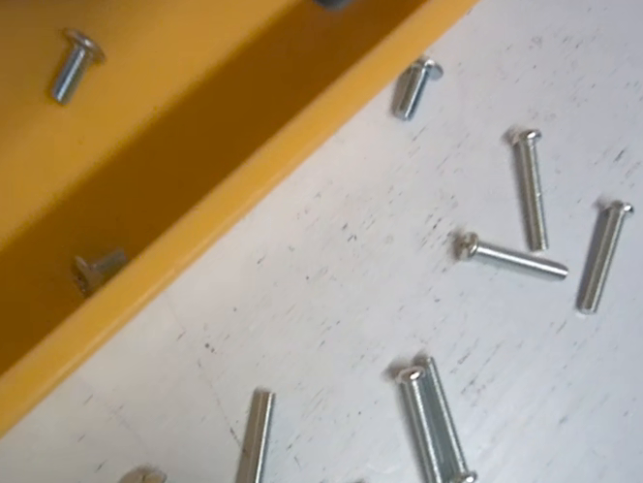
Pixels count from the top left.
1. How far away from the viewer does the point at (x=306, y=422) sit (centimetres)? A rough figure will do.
~16 cm
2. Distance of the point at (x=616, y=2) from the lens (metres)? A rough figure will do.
~0.22 m
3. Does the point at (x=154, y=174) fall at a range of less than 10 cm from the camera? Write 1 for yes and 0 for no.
0
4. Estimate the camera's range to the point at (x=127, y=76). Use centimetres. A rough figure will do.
~17 cm
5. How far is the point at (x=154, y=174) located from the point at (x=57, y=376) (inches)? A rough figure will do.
~3 in
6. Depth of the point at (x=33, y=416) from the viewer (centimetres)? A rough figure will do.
~15 cm
